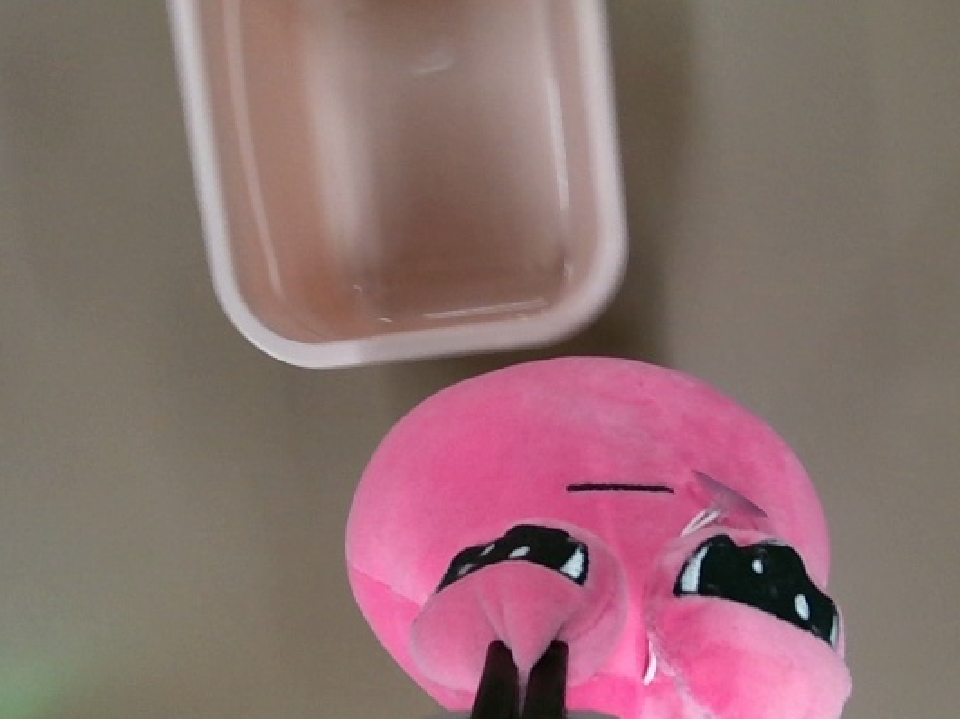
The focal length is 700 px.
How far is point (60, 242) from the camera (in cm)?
54.5
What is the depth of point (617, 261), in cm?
39.8
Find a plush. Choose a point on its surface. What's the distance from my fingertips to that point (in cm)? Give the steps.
Where the fingertips would meet: at (527, 680), depth ≈ 16.4 cm
Plush: at (592, 503), depth ≈ 20.9 cm
Forward = object depth − fingertip depth = 20.9 − 16.4 = 4.5 cm
Right of the fingertips ≈ 1.6 cm
Down from the fingertips ≈ -3.7 cm
Straight-line distance = √(forward² + right² + down²) = √(4.5² + 1.6² + (-3.7)²) = 6.0 cm
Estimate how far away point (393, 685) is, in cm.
56.7
